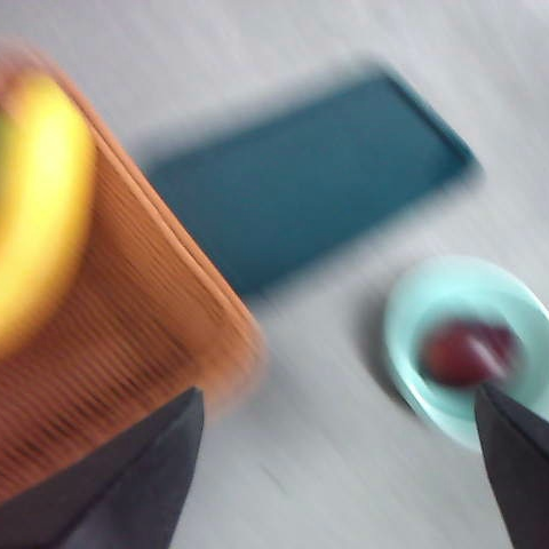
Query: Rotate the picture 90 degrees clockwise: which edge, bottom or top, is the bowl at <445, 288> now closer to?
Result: bottom
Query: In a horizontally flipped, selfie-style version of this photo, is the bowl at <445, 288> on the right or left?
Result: left
